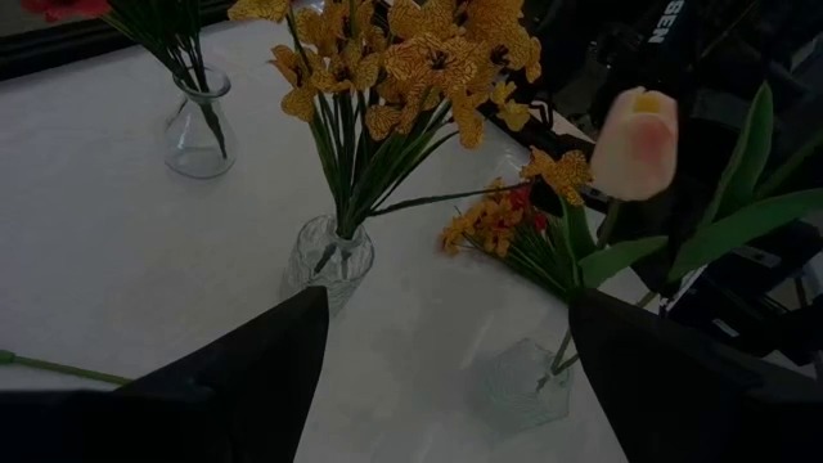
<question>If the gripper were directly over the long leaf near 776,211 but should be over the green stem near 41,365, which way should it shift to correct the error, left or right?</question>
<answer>Left.</answer>
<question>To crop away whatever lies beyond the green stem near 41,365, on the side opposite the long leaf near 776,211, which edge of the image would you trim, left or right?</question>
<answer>Left.</answer>
